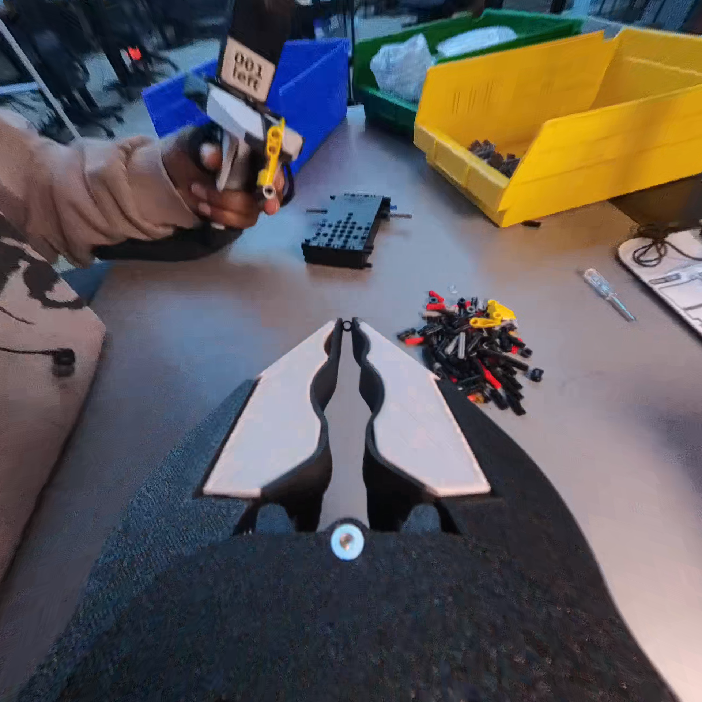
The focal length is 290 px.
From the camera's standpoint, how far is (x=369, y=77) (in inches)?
20.61

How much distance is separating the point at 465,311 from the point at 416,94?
0.389 meters

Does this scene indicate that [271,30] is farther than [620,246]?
No

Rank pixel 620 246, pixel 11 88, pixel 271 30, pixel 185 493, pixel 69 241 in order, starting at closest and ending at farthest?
pixel 185 493
pixel 271 30
pixel 620 246
pixel 69 241
pixel 11 88

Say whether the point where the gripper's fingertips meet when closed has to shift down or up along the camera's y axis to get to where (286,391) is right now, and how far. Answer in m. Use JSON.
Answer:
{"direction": "down", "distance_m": 0.027}

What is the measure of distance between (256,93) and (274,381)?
1.024 feet

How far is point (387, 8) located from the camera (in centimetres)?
449.0

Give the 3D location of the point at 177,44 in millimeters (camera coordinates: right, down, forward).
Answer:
(-2425, -4294, 4125)

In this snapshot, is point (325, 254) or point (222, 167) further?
point (325, 254)

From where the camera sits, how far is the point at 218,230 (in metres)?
0.355

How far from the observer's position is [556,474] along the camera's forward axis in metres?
0.179

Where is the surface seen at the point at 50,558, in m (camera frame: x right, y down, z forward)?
(-0.178, 0.123, 0.174)

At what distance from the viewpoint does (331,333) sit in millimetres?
121

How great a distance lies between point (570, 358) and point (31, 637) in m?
0.369

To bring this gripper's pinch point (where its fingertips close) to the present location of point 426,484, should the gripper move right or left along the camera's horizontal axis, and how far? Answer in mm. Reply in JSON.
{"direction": "right", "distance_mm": 17}

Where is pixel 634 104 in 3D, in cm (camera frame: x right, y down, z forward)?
(23.3, -20.3, 24.3)

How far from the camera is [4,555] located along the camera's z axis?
164mm

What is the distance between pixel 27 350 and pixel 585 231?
50.0 cm

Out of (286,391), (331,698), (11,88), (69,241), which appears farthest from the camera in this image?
(11,88)

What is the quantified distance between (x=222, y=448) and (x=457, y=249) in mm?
308

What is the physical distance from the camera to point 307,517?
0.573 ft

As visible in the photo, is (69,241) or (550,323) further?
(69,241)

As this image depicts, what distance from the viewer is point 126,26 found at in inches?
121.10

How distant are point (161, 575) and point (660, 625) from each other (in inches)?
8.63

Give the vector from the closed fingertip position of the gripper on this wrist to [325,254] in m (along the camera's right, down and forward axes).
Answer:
(-0.025, -0.084, 0.147)

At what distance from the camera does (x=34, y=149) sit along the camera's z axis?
29.5cm

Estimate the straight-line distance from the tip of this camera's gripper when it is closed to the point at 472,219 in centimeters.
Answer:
27.0
